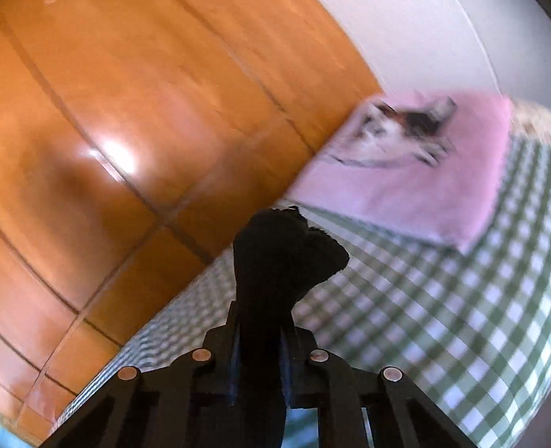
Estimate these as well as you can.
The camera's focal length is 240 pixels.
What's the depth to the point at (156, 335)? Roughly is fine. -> The point at (156, 335) sits about 17 inches away.
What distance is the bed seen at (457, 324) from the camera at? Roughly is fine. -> Close to 6 inches.
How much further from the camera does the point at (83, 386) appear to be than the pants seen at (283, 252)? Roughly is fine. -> The point at (83, 386) is 15 inches farther back.
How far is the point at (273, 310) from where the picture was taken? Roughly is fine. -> The depth is 4 inches.
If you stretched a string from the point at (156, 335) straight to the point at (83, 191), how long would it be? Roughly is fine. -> About 14 inches apart.
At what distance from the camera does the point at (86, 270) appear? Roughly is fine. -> Depth: 17 inches.
